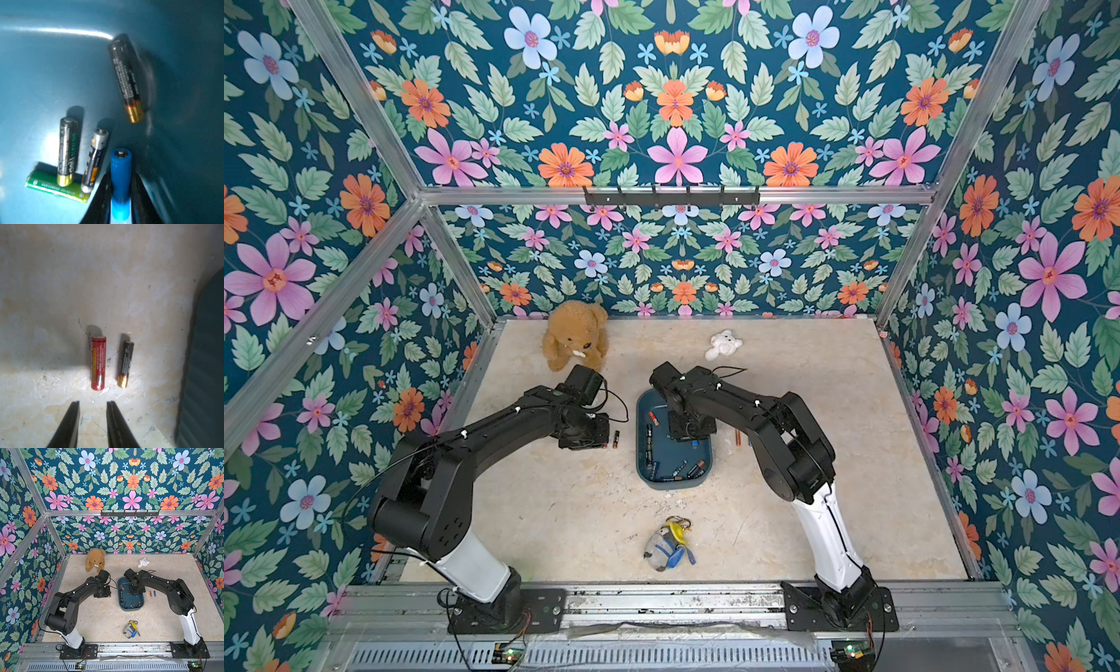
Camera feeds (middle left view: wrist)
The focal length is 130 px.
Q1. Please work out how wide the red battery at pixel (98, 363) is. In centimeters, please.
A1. Something like 1.2 centimeters.

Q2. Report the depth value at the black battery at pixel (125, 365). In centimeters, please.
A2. 11.7 centimeters from the camera.

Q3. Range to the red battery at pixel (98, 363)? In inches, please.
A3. It's 4.4 inches away.

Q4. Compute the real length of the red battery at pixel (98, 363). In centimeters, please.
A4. It measures roughly 4.7 centimeters.

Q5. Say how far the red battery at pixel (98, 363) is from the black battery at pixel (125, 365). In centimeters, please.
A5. Approximately 2.6 centimeters.

